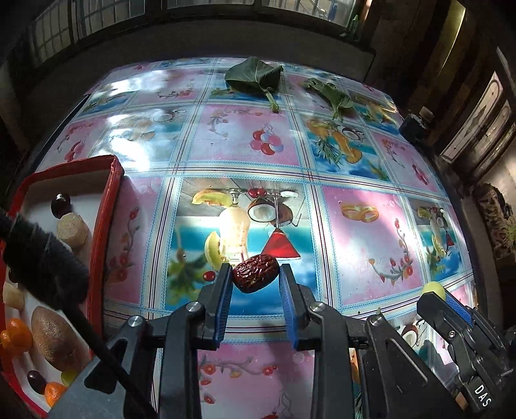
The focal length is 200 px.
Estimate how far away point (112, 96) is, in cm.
26.9
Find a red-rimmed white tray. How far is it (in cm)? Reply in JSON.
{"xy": [90, 180], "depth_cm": 16.5}
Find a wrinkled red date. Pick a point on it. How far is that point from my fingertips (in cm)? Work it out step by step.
Where the fingertips would meet: at (255, 269), depth ≈ 13.1 cm
Wrinkled red date: at (258, 271), depth ≈ 11.2 cm
Ahead = object depth - fingertip depth = 11.2 - 13.1 = -1.9 cm
Right of the fingertips ≈ 0.2 cm
Down from the fingertips ≈ -0.4 cm
Distance = √(ahead² + right² + down²) = √((-1.9)² + 0.2² + (-0.4)²) = 2.0 cm
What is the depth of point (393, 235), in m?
0.190
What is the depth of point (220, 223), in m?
0.170
